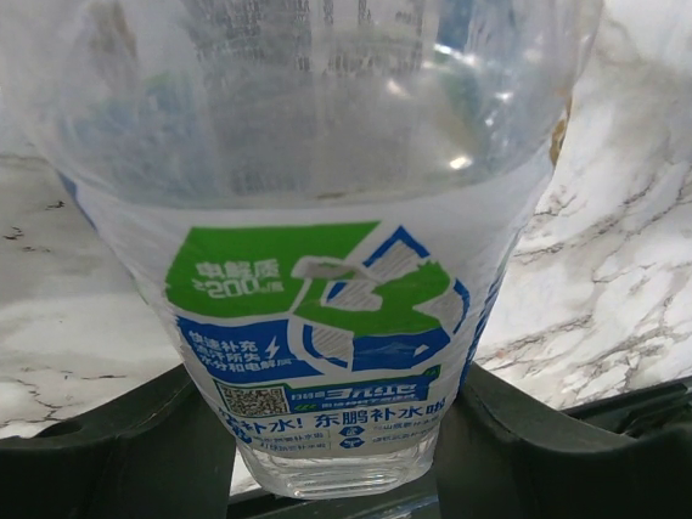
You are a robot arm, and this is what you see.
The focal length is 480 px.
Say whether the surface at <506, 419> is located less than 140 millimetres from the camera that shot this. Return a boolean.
true
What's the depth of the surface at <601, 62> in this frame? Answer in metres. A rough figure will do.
0.17 metres
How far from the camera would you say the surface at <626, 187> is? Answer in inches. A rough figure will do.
9 inches
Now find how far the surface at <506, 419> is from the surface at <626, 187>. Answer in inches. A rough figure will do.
8 inches
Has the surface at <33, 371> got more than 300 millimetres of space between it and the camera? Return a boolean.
false
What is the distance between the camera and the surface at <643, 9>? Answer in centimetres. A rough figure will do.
16 centimetres
